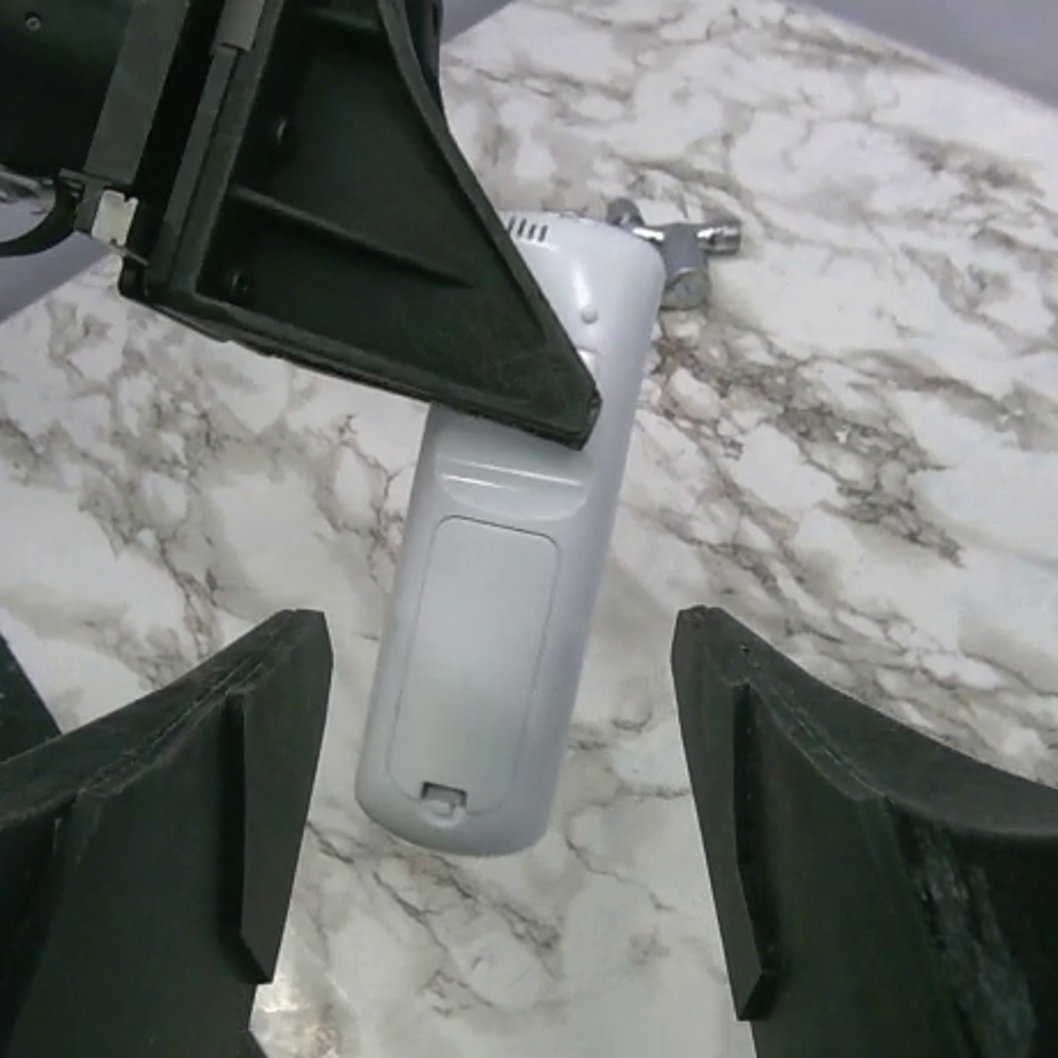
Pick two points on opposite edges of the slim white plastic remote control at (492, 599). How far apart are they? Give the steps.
Actual size: about 13.7 cm
Edge pixels: (440, 850), (573, 220)
Size in pixels = sqrt((573 - 440)^2 + (850 - 220)^2) = 644 px
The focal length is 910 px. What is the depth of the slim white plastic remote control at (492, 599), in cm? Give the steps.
Distance = focal length * actual size / size in pixels = 910 * 13.7 / 644 = 19.4 cm
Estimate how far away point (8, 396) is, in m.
0.570
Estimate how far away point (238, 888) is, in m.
0.101
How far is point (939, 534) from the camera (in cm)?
45.0
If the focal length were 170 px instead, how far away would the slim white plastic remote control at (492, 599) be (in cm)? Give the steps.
Distance = focal length * actual size / size in pixels = 170 * 13.7 / 644 = 3.6 cm
